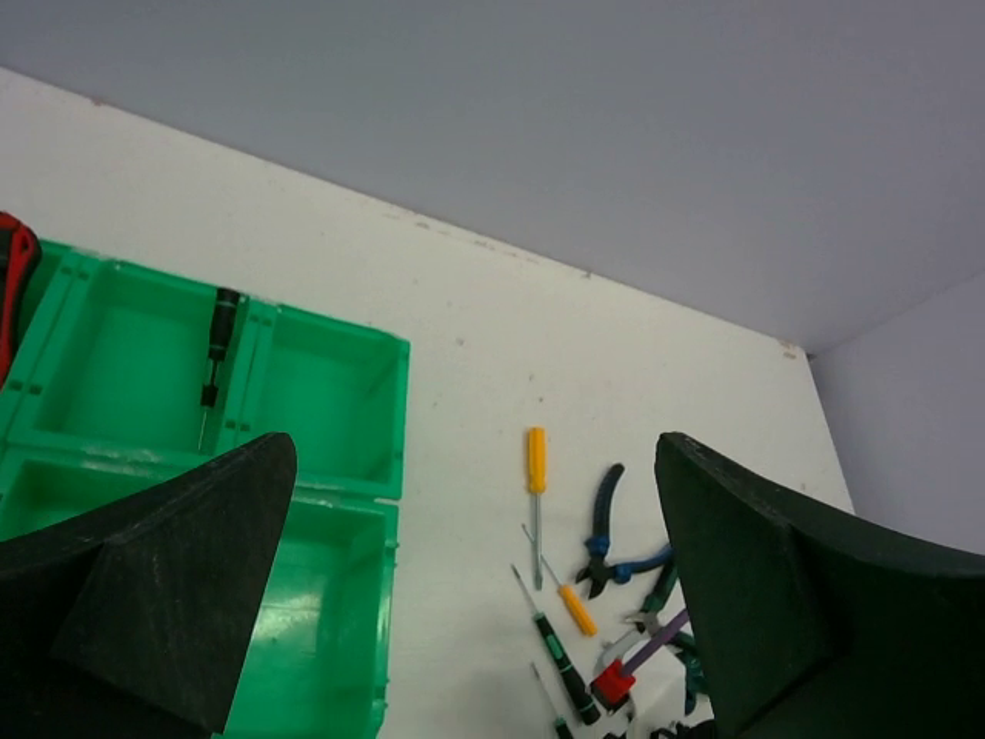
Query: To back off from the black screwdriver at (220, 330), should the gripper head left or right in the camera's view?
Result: right
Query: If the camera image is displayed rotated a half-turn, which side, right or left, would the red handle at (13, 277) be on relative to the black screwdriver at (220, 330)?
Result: right
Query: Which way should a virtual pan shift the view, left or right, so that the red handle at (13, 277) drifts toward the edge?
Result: right
